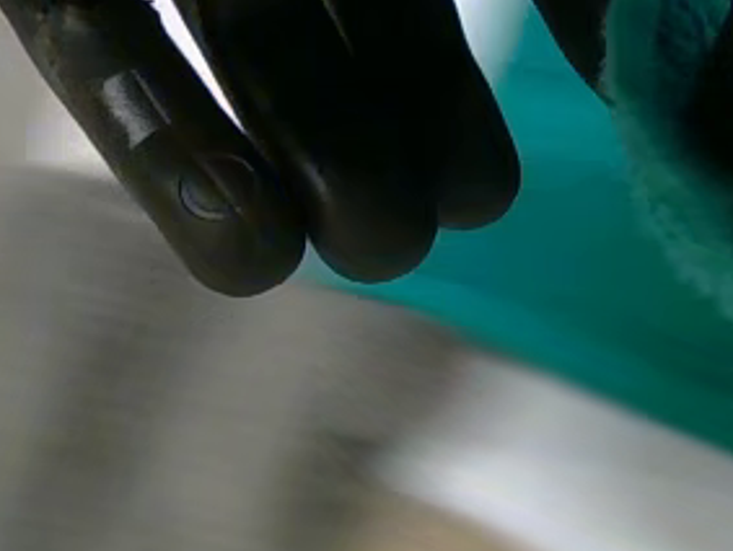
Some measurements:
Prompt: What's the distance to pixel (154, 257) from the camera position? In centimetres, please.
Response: 38.0 cm

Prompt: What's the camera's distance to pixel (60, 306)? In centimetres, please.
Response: 36.7 cm

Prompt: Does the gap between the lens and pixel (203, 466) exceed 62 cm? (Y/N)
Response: N

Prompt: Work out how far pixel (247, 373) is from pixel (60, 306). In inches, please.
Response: 3.4 in

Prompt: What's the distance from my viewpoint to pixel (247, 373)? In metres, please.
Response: 0.319 m

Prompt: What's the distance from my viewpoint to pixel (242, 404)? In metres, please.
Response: 0.315 m

